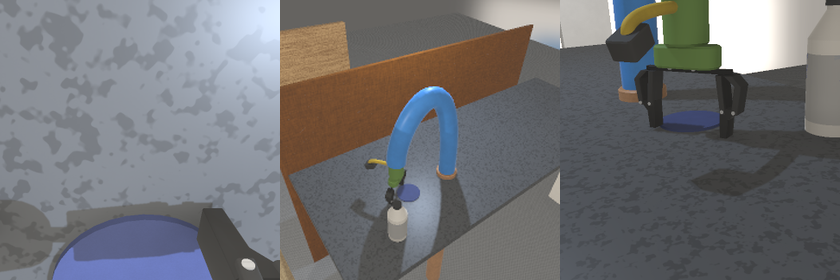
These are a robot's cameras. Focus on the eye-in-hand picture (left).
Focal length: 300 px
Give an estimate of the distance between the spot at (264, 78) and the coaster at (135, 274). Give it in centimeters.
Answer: My estimate is 11.2 cm.
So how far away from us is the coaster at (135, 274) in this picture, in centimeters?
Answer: Roughly 15.9 cm.
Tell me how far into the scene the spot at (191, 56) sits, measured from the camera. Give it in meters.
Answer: The spot at (191, 56) sits about 0.118 m away.
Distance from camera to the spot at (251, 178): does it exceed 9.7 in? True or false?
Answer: false
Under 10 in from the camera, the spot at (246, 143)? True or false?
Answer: true
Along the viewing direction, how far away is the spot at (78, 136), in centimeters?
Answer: It's roughly 12.5 cm from the lens.
